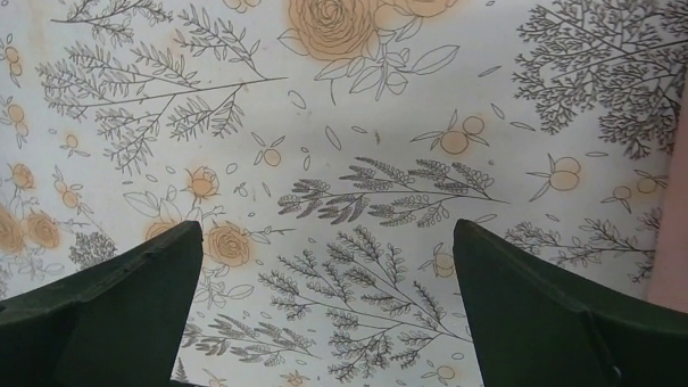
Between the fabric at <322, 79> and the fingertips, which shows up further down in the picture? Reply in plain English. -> The fingertips are further down in the picture.
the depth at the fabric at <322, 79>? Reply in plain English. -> The distance between the camera and the fabric at <322, 79> comes out to 203 mm.
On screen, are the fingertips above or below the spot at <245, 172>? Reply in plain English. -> In the picture, the fingertips are below the spot at <245, 172>.
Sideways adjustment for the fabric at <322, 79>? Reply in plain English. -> To line the gripper up with the fabric at <322, 79>, it needs to move 3 mm left.
